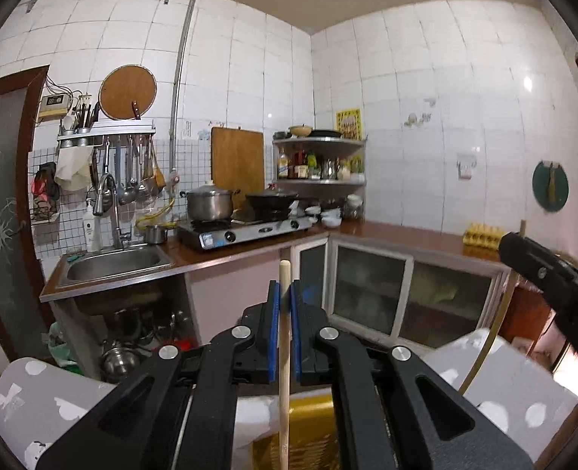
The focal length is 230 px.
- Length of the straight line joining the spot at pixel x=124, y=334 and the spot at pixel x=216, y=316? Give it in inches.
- Approximately 24.3 in.
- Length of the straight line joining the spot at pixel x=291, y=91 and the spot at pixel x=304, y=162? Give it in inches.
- Approximately 27.9 in.
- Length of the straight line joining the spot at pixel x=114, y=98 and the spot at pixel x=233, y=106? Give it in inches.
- Approximately 33.0 in.
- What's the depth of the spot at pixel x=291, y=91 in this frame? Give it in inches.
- Around 70.4 in.
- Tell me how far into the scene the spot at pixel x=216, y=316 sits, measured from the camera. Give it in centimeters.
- It's about 101.1 cm away.
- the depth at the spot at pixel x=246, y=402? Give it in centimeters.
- Close to 27.4 cm.
